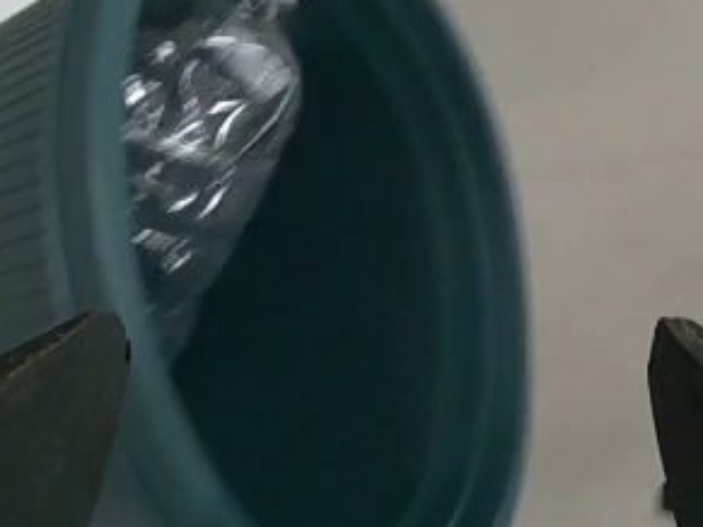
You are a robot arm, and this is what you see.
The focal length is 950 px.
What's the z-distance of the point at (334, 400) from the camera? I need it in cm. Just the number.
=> 38.6
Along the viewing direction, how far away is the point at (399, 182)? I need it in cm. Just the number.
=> 39.2
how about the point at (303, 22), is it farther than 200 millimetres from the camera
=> yes
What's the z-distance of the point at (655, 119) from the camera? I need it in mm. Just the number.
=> 560
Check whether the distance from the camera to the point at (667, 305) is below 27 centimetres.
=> no
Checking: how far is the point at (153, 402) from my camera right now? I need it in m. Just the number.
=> 0.191
